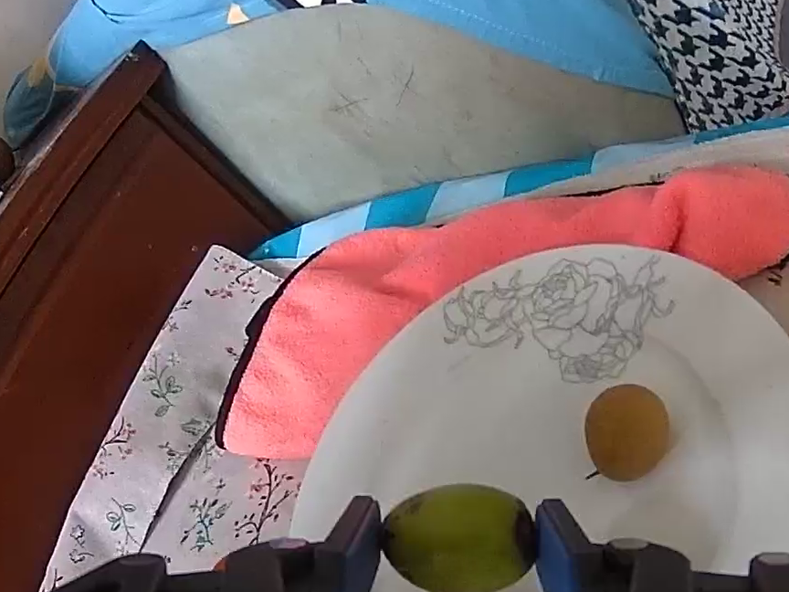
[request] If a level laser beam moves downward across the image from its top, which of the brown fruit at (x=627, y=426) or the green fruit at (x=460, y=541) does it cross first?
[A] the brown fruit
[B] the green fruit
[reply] A
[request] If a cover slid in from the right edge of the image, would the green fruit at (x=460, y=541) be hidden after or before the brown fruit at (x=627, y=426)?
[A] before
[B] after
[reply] B
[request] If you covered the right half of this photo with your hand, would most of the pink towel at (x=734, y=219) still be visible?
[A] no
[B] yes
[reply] A
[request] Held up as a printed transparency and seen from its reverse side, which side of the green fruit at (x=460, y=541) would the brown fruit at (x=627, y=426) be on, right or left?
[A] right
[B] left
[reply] B
